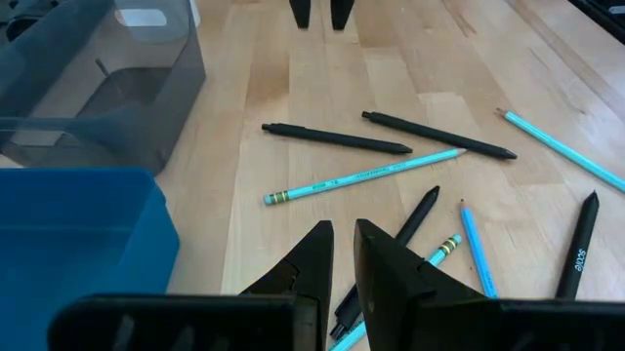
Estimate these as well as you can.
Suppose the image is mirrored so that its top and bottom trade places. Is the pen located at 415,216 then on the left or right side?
right

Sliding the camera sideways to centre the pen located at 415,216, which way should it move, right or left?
right

